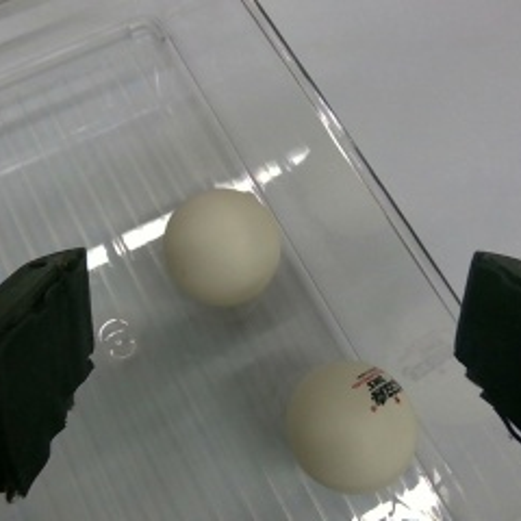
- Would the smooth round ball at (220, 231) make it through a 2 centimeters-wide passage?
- nope
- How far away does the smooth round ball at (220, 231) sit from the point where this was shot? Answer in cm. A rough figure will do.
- 16 centimeters
